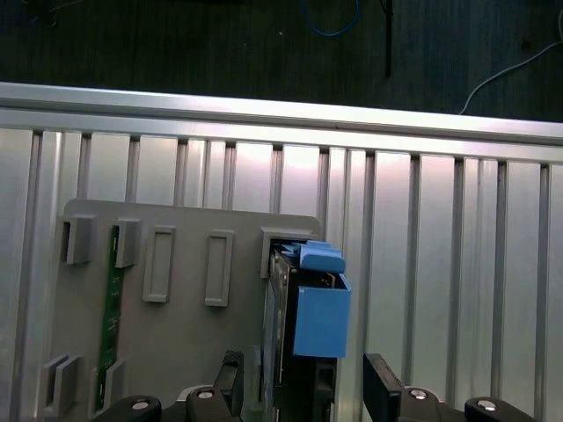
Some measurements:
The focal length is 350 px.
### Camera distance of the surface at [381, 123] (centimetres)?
29.8cm, roughly.

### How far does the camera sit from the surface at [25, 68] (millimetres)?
It's about 1058mm away.

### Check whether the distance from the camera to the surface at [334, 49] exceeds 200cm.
No

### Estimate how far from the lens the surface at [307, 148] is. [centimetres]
I'd estimate 29.5cm.

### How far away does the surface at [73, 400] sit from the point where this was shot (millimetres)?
That's 266mm.

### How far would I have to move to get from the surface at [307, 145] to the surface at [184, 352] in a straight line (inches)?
7.8in or so.

